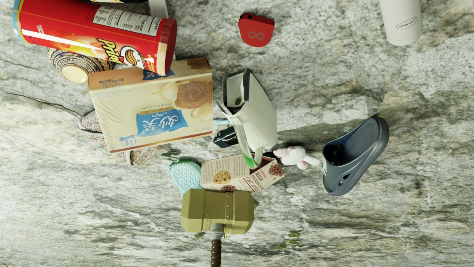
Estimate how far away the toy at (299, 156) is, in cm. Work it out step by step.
Opposite edges: (273, 150), (319, 163)
True size ≈ 12.0 cm
Size in pixels = √((319 - 273)² + (163 - 150)²) = 48 px
Focal length ≈ 340 px
Distance = focal length × true size / size in pixels = 340 × 12.0 / 48 = 85.0 cm
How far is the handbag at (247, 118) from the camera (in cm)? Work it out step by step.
Opposite edges: (230, 74), (268, 151)
True size ≈ 16.4 cm
Size in pixels = √((268 - 230)² + (151 - 74)²) = 86 px
Distance = focal length × true size / size in pixels = 340 × 16.4 / 86 = 64.8 cm
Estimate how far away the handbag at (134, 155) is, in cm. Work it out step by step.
Opposite edges: (78, 120), (158, 156)
True size ≈ 20.1 cm
Size in pixels = √((158 - 78)² + (156 - 120)²) = 88 px
Distance = focal length × true size / size in pixels = 340 × 20.1 / 88 = 77.7 cm
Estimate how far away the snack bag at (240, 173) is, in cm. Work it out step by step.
Opposite edges: (200, 172), (284, 173)
True size ≈ 22.4 cm
Size in pixels = √((284 - 200)² + (173 - 172)²) = 84 px
Distance = focal length × true size / size in pixels = 340 × 22.4 / 84 = 90.7 cm
